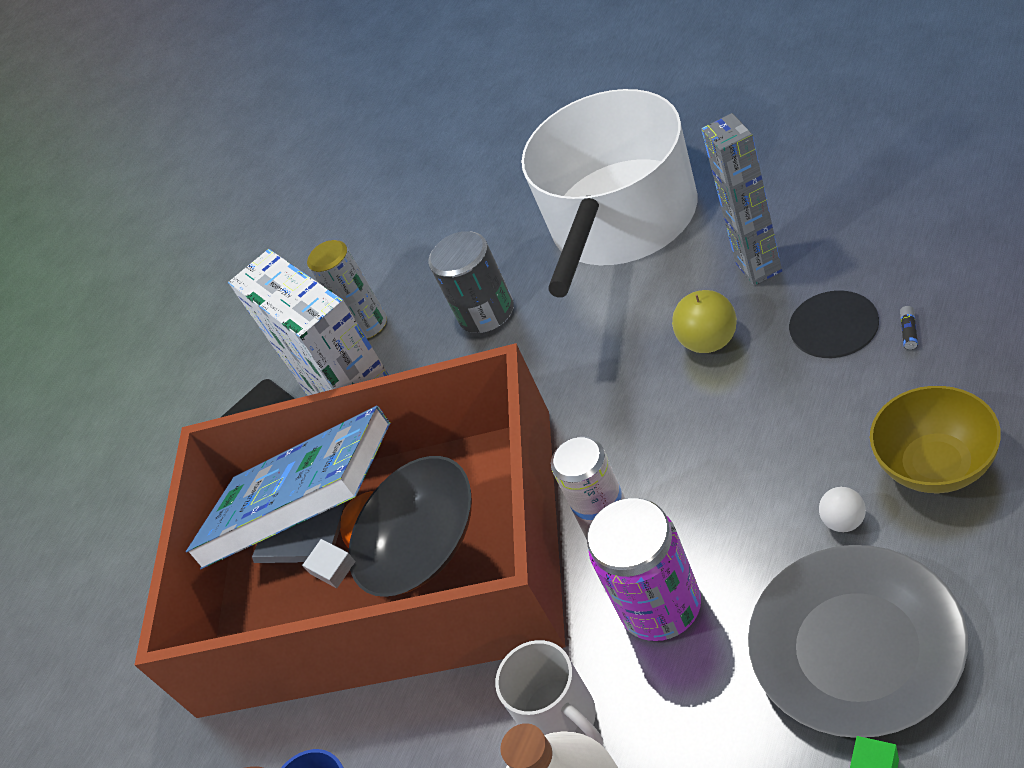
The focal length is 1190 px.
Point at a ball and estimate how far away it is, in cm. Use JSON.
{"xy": [842, 509], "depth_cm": 110.8}
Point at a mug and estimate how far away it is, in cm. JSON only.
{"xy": [541, 686], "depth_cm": 112.8}
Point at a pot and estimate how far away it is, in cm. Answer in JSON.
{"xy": [604, 161], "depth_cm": 158.9}
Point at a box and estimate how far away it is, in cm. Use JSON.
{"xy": [306, 325], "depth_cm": 125.9}
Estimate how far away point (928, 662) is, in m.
1.022
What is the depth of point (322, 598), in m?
1.282
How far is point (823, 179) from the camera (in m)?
1.453
